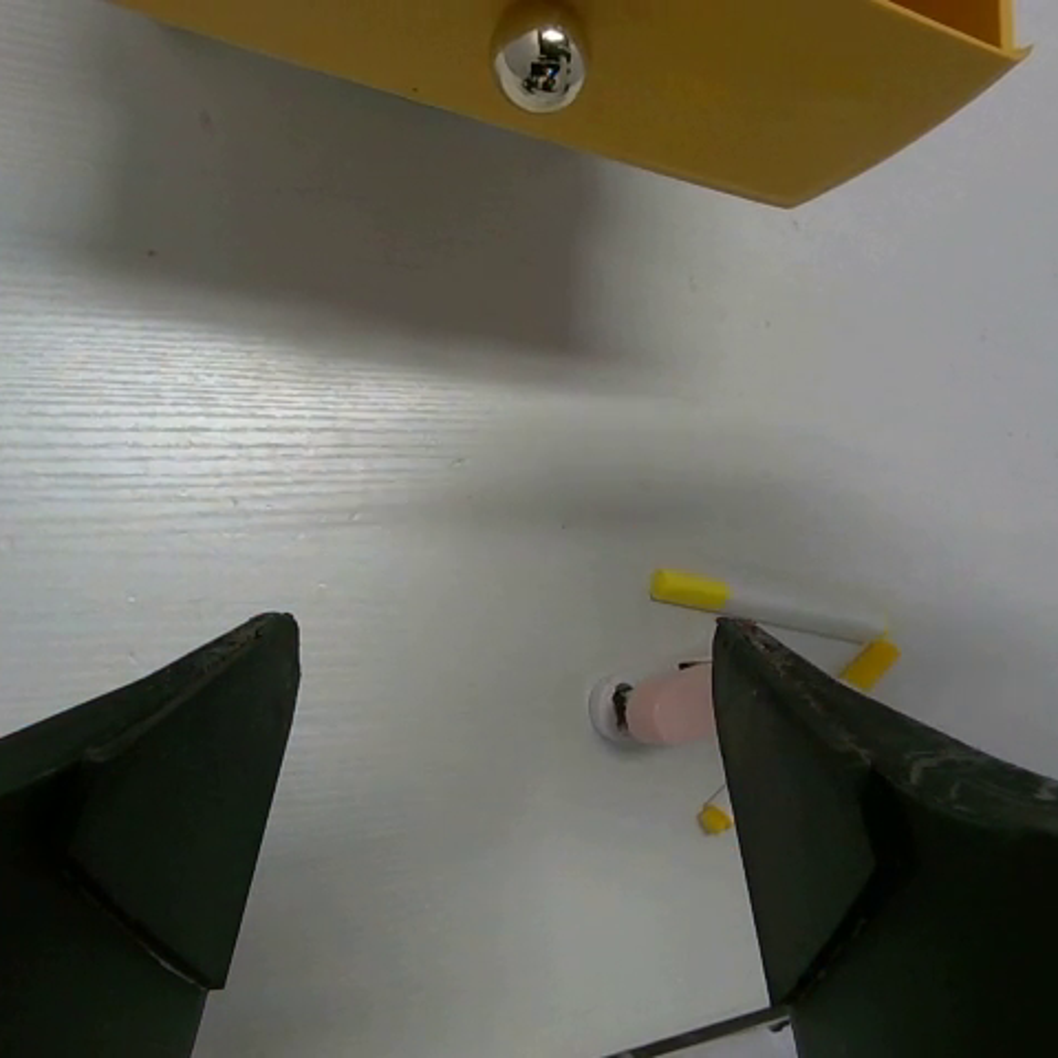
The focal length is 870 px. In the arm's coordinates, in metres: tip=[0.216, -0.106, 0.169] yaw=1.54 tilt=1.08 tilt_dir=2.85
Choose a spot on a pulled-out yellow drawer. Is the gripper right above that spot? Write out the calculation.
Pulled-out yellow drawer: at (765, 100)
Going straight down, the gripper lands at: (308, 642)
Gap right in the picture ~ 0.075 m
Gap up in the picture ~ 0.131 m
Picture right, in the arm's axes = (cos(yaw), sin(yaw)) = (cos(1.54), sin(1.54)) = (0.031, 1.000)
Picture up, in the arm's axes = (-sin(yaw), cos(yaw)) = (-1.000, 0.031)
Move = gap right * picture right + gap up * picture up = 0.075 * (0.031, 1.000) + 0.131 * (-1.000, 0.031) = (-0.129, 0.079) m
New position = tip + move = (0.216, -0.106) + (-0.129, 0.079) = (0.087, -0.027) m
Distance to move = sqrt((-0.129)**2 + 0.079**2) = 0.151 m
Lined up (within 0.02 m)? 0.151 >= 0.02, so no
